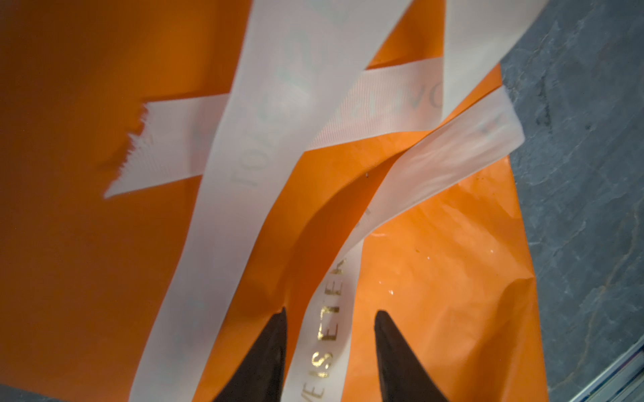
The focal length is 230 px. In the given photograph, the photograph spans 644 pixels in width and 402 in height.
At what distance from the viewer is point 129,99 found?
7.5 centimetres

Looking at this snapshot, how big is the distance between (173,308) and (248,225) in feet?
0.15

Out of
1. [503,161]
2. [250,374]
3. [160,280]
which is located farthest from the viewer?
[503,161]

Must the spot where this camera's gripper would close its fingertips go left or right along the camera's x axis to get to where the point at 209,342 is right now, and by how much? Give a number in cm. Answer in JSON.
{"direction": "left", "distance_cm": 5.0}

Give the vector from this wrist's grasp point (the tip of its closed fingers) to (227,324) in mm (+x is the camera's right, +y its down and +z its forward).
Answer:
(-42, 2, 6)

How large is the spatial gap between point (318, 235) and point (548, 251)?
0.18 m

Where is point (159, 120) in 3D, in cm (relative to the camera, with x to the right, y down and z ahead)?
(-5.8, -2.5, 7.8)

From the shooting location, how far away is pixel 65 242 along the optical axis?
0.08 metres

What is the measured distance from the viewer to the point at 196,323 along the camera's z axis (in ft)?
0.32

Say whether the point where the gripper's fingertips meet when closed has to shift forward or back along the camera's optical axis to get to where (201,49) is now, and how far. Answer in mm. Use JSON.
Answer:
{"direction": "back", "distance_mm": 18}

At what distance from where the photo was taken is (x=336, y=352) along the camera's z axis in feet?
0.33

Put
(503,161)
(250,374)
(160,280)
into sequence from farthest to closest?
1. (503,161)
2. (160,280)
3. (250,374)

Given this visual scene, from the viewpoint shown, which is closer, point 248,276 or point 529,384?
point 248,276

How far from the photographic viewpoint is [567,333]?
0.19 metres

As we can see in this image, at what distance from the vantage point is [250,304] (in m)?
0.10

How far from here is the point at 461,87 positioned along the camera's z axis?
9.8 centimetres

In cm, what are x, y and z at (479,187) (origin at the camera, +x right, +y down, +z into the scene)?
(8.0, -0.5, 11.9)

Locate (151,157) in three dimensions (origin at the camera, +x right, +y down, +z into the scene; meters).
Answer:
(-0.063, -0.014, 0.081)

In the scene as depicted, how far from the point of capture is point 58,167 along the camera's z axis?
0.07 meters

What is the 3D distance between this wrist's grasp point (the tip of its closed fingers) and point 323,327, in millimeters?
4

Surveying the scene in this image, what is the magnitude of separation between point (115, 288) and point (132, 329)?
0.059 feet

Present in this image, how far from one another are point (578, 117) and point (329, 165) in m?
0.18

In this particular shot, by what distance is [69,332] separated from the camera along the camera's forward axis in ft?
0.29

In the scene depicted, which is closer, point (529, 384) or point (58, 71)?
point (58, 71)

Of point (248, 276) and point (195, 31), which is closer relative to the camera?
point (195, 31)

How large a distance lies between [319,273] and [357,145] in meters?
0.06
